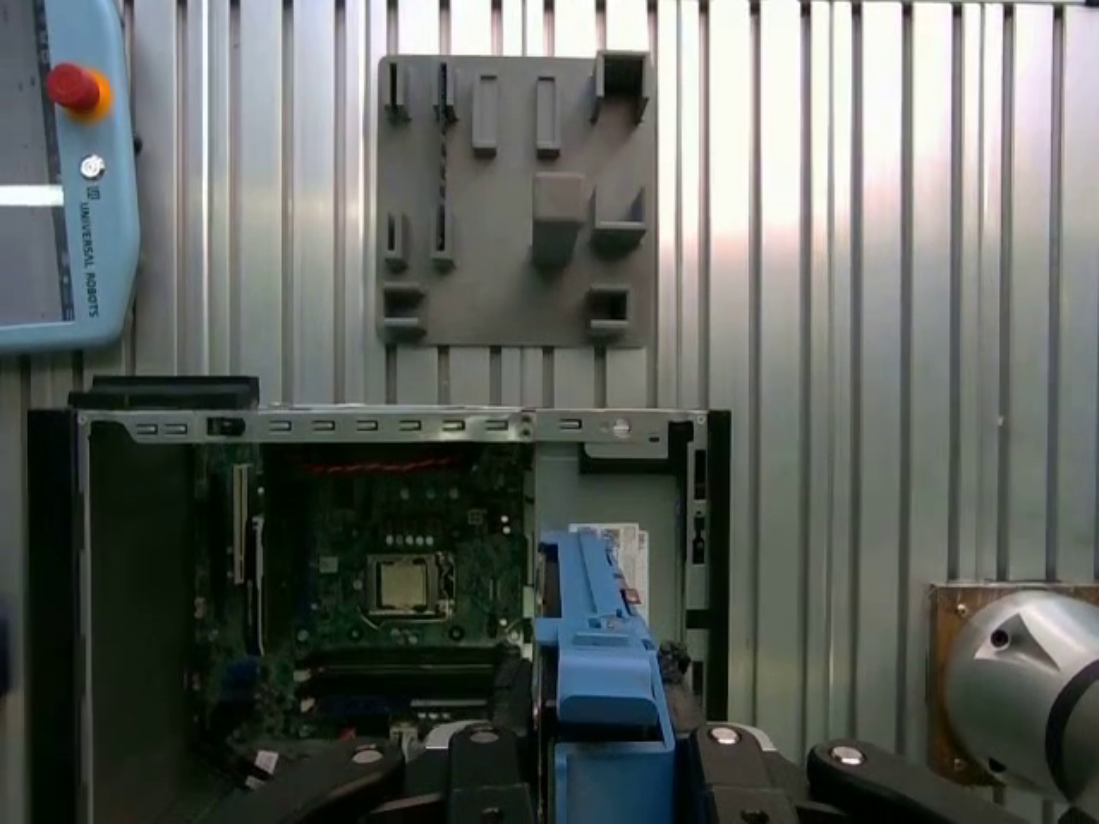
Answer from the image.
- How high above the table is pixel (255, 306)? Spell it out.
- zero centimetres
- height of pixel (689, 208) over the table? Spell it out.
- zero centimetres
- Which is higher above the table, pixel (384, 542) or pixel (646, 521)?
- pixel (646, 521)
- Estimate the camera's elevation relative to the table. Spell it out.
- fifty-two centimetres
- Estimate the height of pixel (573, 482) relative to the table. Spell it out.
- fifteen centimetres
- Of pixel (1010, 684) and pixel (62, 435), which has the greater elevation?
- pixel (62, 435)
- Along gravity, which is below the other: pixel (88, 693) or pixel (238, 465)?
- pixel (238, 465)
